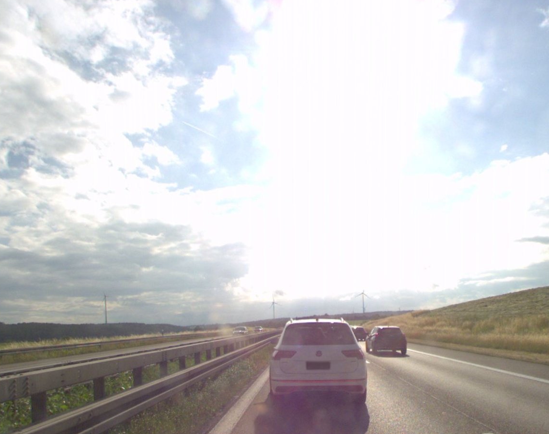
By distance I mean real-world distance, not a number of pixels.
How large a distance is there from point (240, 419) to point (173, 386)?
4.03ft

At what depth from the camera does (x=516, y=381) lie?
11.0 m

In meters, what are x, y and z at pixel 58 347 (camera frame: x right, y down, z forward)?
(-14.09, 8.42, 30.11)

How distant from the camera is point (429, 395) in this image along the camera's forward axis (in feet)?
29.3

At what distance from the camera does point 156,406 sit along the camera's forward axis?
6832 mm

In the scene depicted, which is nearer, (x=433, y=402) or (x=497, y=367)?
(x=433, y=402)

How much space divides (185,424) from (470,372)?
1034 cm

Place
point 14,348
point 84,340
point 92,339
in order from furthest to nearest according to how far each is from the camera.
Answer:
point 92,339 > point 84,340 > point 14,348

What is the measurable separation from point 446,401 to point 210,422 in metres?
4.57

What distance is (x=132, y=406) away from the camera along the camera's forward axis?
553cm

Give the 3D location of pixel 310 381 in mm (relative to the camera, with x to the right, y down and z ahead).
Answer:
(613, 2716, 7505)

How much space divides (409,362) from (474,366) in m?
2.51

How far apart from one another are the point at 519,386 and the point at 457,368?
194 inches

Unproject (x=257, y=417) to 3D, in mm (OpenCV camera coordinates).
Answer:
(-293, 3188, 7104)

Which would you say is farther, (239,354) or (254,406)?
(239,354)

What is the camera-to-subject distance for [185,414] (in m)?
6.66

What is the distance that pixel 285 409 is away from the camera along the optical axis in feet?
25.2

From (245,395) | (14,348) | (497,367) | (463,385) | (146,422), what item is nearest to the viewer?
(146,422)

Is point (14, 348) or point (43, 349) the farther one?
point (43, 349)

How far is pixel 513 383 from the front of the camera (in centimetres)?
1070

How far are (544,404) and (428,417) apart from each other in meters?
2.80

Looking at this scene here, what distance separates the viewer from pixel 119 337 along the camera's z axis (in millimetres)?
40604

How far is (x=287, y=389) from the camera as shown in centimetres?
757
